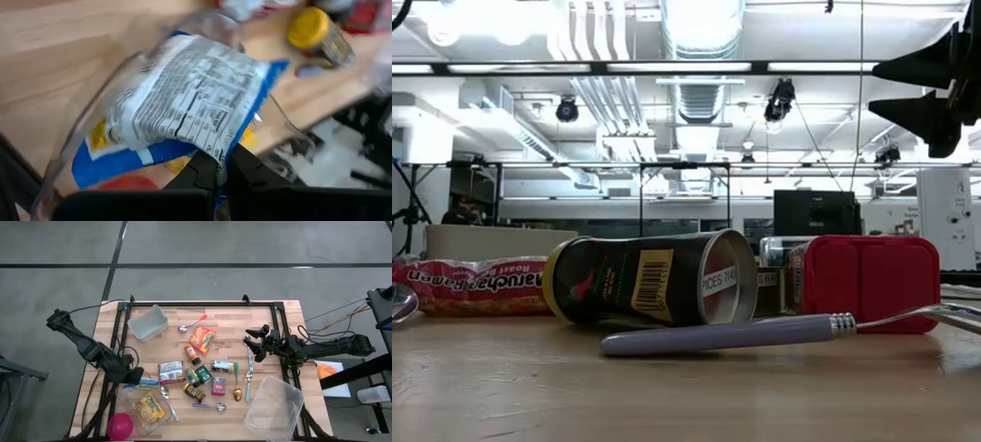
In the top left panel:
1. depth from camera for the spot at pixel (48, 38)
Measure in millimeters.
Roughly 158 millimeters.
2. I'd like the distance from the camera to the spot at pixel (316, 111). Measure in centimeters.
I'd say 44.6 centimeters.
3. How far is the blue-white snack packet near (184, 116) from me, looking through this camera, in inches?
The depth is 3.5 inches.
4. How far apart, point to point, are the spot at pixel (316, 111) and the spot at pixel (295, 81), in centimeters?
Close to 14.4 centimeters.
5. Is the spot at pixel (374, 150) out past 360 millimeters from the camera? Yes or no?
Yes
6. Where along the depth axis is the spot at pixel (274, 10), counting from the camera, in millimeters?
212 millimeters or so.
